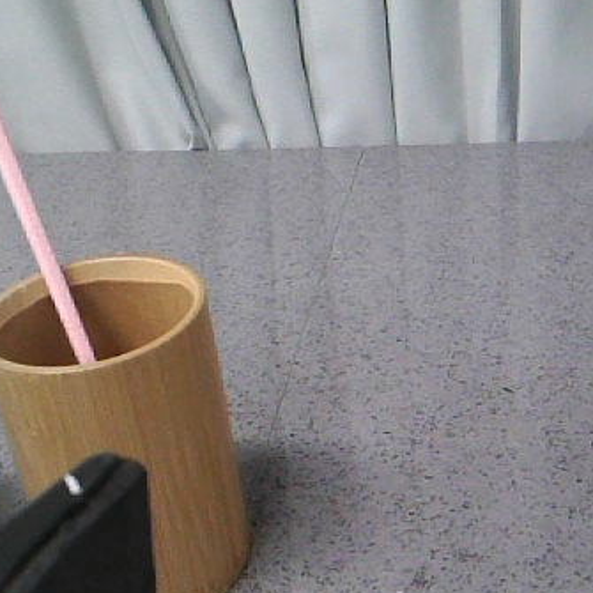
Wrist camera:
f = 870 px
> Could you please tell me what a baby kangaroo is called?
A joey.
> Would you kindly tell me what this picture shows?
The picture shows a wooden cup with a pink stick standing in it on a speckled grey surface, with pale curtains behind and a black gripper part at the lower left.
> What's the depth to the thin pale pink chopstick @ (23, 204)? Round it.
Around 34 cm
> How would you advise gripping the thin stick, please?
Gently, near its upper end.
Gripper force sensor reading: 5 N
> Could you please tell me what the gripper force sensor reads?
The gripper force sensor reads 5 N.
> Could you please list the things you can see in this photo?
I can see a wooden cup holding a thin pink stick, a speckled grey surface, pale curtains and part of a black gripper.
